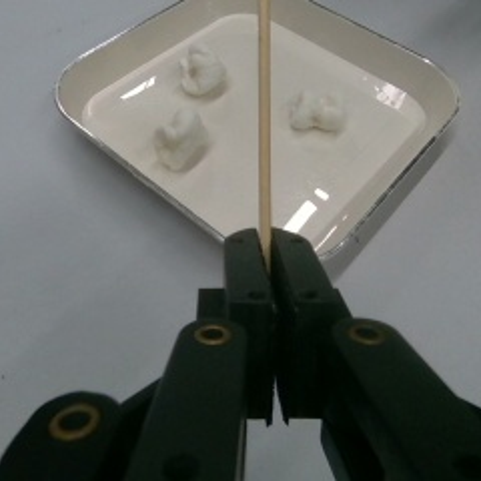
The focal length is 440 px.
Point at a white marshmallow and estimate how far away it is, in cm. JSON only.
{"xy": [183, 135], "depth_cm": 18.2}
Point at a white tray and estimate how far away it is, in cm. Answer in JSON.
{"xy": [339, 171], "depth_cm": 19.8}
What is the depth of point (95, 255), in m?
0.172
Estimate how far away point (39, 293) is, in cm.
16.3
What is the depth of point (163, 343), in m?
0.154
